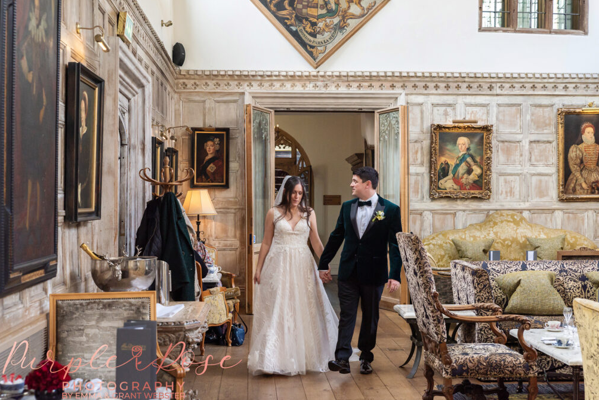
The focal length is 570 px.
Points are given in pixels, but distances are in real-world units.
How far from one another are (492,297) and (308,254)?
158cm

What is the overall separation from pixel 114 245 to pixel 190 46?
4784 millimetres

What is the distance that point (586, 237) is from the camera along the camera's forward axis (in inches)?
327

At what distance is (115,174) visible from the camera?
398 cm

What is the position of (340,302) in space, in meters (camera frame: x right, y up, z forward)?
(0.37, -0.91, 5.03)

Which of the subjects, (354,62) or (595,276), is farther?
(354,62)

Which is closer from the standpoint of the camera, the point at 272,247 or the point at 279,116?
the point at 272,247

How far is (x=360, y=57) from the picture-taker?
827 cm

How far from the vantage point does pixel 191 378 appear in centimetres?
486

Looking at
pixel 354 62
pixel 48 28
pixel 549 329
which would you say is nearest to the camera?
pixel 48 28

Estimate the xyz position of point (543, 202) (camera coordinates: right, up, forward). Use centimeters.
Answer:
(364, -3, 846)

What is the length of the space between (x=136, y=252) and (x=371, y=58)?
519 centimetres

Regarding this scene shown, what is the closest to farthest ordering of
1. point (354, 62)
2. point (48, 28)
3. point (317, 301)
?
point (48, 28), point (317, 301), point (354, 62)

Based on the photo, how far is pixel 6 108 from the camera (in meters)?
2.42

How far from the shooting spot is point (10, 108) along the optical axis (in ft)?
8.01

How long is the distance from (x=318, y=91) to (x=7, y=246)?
6182 mm

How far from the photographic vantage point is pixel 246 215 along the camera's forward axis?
26.3ft

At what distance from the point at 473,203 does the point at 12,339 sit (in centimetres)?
704

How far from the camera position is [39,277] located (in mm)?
2835

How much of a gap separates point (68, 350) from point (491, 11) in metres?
7.91

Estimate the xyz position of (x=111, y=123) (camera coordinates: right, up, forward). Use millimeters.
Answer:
(-1292, 528, 3901)

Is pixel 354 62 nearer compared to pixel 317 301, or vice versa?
pixel 317 301

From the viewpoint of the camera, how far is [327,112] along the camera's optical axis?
28.8ft
